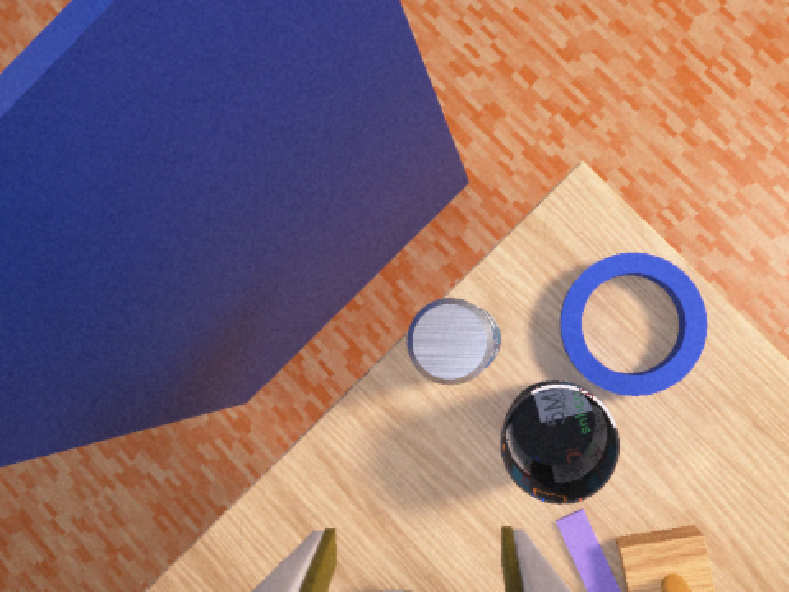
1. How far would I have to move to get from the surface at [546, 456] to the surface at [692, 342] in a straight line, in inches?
About 5.5 inches.
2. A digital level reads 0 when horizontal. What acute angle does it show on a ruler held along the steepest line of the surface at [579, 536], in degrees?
About 0 degrees.
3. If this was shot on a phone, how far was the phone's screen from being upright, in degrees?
About 79 degrees.
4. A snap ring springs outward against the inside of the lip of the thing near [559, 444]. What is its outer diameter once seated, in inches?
About 2.8 inches.
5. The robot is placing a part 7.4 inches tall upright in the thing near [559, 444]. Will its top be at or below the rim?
Nope.
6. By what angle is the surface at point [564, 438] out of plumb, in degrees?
About 90 degrees.
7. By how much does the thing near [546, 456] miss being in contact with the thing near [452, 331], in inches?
About 1.2 inches.
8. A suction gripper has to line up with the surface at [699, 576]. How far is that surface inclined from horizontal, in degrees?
About 0 degrees.
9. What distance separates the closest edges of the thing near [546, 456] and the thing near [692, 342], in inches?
About 0.3 inches.
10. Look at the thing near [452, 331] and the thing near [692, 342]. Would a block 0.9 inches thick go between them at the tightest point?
Yep.
